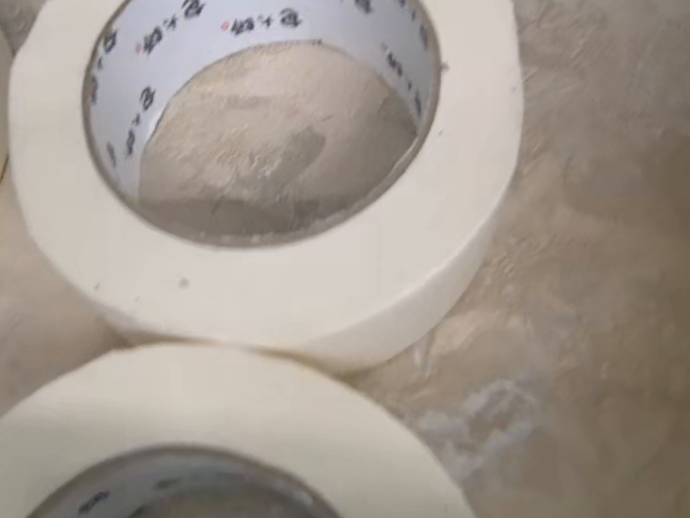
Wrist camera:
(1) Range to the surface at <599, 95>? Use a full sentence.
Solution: The surface at <599, 95> sits 18.7 cm from the camera.
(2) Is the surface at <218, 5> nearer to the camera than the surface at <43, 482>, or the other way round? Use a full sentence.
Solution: In the depth comparison of the surface at <43, 482> and the surface at <218, 5>, the closer one is the surface at <43, 482>.
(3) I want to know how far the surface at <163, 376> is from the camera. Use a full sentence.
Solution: The scene depth at the surface at <163, 376> is 12.9 cm.
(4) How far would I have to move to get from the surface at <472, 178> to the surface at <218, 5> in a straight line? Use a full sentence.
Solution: The distance of the surface at <472, 178> from the surface at <218, 5> is about 8.8 cm.
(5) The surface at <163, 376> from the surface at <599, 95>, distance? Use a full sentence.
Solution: The surface at <163, 376> and the surface at <599, 95> are 13.0 cm apart.
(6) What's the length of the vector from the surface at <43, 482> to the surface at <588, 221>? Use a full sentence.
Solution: The segment joining the surface at <43, 482> and the surface at <588, 221> has a length of 13.2 cm.
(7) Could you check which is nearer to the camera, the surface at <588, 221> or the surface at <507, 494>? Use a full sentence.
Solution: In the depth comparison of the surface at <588, 221> and the surface at <507, 494>, the closer one is the surface at <507, 494>.
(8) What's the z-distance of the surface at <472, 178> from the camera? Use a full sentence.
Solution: The range from the camera to the surface at <472, 178> is 14.0 cm.
